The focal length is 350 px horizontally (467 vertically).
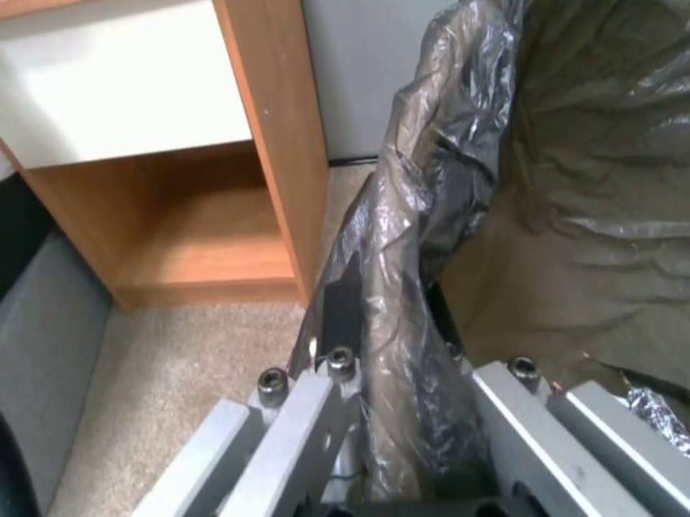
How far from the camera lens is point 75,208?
2.009 feet

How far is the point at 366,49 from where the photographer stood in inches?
26.23

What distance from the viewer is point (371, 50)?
66.8 cm

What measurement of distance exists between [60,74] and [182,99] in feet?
0.46

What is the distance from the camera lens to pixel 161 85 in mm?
412

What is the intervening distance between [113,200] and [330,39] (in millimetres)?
488

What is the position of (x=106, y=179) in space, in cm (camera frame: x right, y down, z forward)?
(-45.9, -12.1, 67.2)

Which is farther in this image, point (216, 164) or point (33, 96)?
point (216, 164)

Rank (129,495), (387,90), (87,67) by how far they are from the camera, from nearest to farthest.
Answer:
(87,67), (129,495), (387,90)

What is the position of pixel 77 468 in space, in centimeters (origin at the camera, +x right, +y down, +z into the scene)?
(-44.3, 25.8, 57.9)

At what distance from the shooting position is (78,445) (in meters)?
0.60

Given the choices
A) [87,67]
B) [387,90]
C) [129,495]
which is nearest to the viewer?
[87,67]

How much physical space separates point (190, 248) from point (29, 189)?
25.6cm

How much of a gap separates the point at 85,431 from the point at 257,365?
0.32 meters

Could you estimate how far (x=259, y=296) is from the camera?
27.42 inches

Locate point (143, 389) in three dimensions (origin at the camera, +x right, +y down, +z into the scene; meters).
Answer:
(-0.370, 0.176, 0.644)

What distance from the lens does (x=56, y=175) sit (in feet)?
1.85

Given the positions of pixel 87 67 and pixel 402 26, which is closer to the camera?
pixel 87 67

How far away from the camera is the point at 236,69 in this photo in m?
0.40

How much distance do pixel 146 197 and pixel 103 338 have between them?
240 millimetres

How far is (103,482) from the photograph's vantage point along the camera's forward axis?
56.3cm

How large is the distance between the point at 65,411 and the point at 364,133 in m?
0.69

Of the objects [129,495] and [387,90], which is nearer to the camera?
[129,495]
